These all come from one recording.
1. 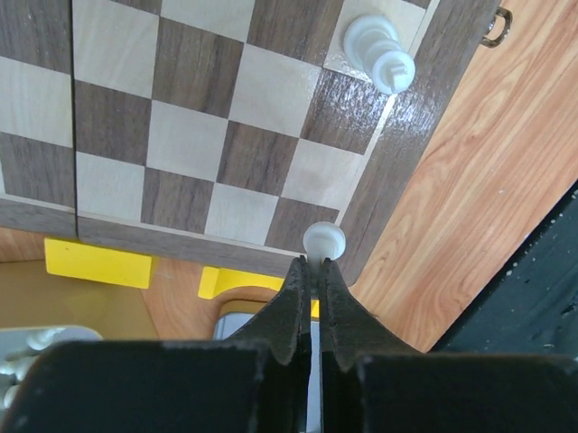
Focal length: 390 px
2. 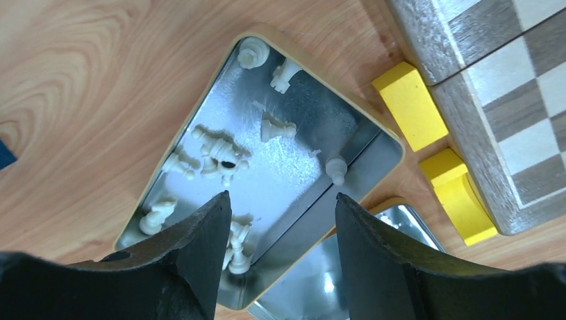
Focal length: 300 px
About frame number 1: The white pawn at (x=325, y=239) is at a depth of 15.5 cm.
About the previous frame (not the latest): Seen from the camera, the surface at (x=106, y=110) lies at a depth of 15.9 cm.
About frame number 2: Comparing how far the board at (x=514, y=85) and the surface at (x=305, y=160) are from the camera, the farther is the surface at (x=305, y=160).
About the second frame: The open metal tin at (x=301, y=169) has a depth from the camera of 23.3 cm.
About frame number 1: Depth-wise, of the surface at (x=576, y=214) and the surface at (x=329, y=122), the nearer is the surface at (x=329, y=122).
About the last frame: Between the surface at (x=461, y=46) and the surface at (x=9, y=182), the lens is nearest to the surface at (x=461, y=46).
